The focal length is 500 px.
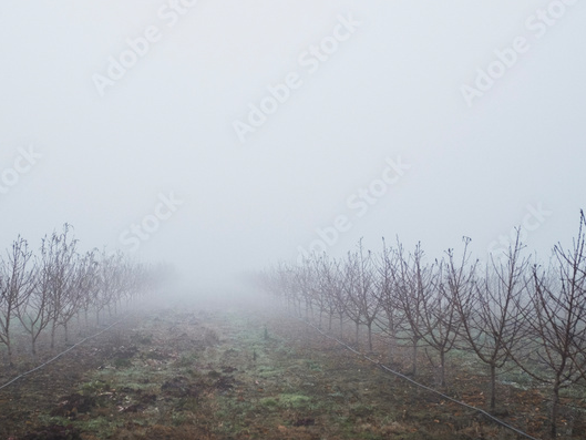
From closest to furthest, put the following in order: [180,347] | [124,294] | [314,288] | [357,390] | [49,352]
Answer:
1. [357,390]
2. [49,352]
3. [180,347]
4. [314,288]
5. [124,294]

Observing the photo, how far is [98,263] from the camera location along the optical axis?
2913cm

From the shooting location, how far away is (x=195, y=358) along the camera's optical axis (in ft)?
67.2

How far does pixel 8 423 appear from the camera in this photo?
34.5 feet

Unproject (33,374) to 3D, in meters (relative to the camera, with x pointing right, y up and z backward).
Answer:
(-8.76, -5.25, -15.33)

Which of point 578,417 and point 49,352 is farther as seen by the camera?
point 49,352

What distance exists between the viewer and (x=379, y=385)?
16.2 metres

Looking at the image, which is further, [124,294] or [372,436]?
[124,294]

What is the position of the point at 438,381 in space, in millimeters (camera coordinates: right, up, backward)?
(4489, -5259, -16358)

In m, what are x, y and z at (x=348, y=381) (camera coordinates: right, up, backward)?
(1.74, -5.50, -16.71)

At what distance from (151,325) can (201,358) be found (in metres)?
13.9

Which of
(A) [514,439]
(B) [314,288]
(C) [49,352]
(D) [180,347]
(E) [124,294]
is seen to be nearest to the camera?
(A) [514,439]

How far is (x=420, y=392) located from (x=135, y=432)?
859 cm

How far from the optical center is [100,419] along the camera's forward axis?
1142cm

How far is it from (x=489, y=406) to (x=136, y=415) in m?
9.13

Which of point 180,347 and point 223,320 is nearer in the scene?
point 180,347

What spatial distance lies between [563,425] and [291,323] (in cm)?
2574

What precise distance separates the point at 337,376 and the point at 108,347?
36.0ft

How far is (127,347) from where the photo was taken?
22041 mm

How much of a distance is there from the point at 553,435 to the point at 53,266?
1930 cm

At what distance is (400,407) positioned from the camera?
13589 millimetres

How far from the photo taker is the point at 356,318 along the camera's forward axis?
23185 millimetres

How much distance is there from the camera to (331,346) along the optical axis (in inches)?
974
